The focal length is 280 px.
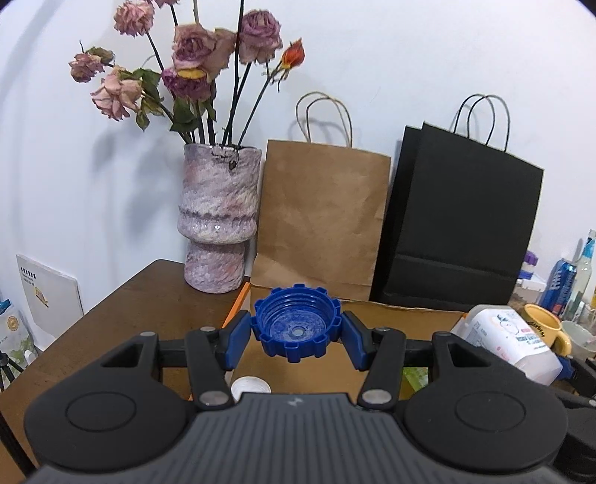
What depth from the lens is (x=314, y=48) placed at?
400 millimetres

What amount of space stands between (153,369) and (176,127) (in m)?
0.38

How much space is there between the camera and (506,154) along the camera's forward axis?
12.88 inches

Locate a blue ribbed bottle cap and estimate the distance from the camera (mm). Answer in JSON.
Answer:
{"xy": [297, 328], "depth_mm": 151}

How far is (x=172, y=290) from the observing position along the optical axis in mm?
436

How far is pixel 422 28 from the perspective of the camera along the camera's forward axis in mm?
357

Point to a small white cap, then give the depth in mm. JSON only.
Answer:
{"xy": [250, 385], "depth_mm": 256}

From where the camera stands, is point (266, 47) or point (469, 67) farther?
point (469, 67)

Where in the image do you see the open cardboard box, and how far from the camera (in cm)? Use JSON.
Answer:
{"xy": [391, 313], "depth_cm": 36.4}

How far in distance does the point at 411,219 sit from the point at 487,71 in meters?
0.37

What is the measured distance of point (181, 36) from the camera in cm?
22.6

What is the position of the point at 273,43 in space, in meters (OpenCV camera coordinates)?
(-0.027, -0.237, 0.257)

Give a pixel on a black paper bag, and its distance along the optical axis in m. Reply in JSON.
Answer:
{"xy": [458, 238], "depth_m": 0.376}

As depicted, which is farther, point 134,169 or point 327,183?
point 134,169

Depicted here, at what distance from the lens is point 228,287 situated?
1.504ft

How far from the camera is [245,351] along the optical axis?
332 mm

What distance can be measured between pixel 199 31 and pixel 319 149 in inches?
10.05

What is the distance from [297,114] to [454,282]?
15.13 inches

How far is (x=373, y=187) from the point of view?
0.42 metres

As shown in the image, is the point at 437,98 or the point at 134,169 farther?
the point at 134,169

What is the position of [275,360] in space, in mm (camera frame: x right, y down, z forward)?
(-26, 139, 326)

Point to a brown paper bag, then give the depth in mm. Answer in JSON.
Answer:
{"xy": [320, 220], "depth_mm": 437}
